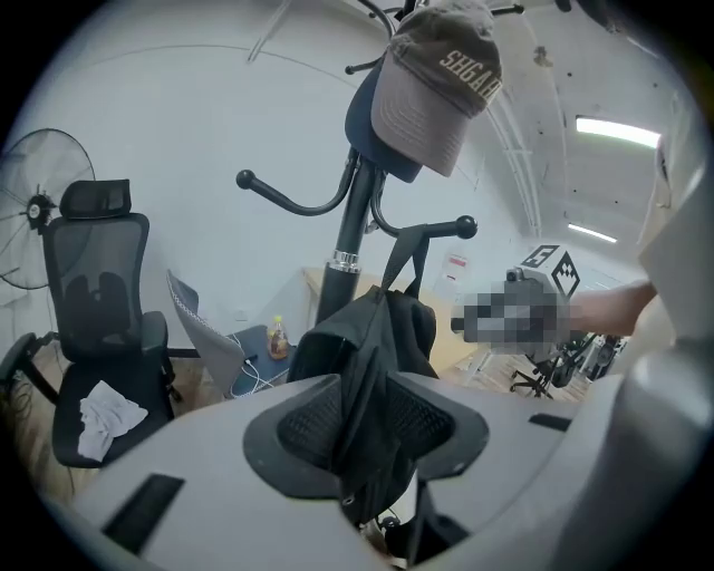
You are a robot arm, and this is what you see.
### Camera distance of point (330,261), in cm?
Looks like 21.2cm.

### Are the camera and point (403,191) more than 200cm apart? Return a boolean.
False

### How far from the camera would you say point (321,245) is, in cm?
Estimated at 113.0cm.

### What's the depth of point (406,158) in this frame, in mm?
156mm from the camera.

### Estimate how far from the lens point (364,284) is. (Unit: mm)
About 1105mm from the camera.

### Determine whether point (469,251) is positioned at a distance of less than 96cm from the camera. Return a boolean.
False

